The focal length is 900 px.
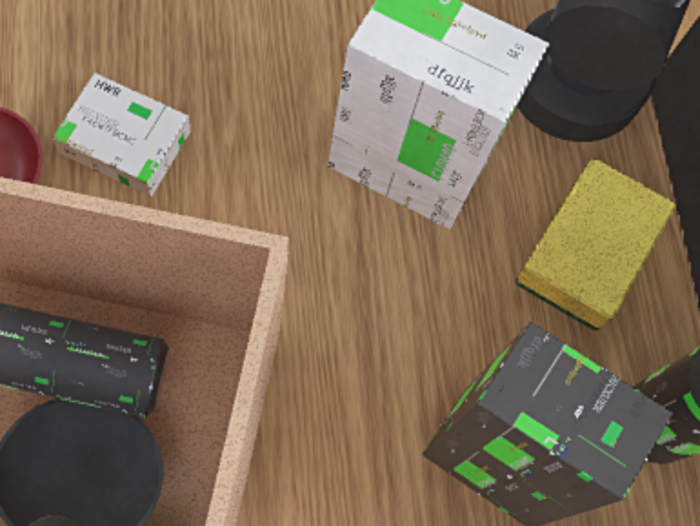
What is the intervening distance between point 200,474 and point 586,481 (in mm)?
266

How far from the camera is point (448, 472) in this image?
25.07 inches

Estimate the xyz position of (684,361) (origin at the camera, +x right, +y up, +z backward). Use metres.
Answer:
(0.205, -0.061, -0.577)

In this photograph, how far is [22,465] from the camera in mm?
575

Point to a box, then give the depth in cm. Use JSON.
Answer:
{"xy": [548, 432], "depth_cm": 48.5}

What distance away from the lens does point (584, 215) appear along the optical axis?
2.258ft

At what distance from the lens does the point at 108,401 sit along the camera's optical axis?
1.850 feet

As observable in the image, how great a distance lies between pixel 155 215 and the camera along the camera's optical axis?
0.506 meters

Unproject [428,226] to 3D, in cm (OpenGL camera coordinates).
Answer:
(5.9, 2.8, -70.9)

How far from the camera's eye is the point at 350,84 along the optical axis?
607mm

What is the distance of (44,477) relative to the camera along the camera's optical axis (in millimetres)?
580

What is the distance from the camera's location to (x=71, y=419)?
0.596m

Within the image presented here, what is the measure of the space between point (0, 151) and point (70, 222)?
0.207 meters
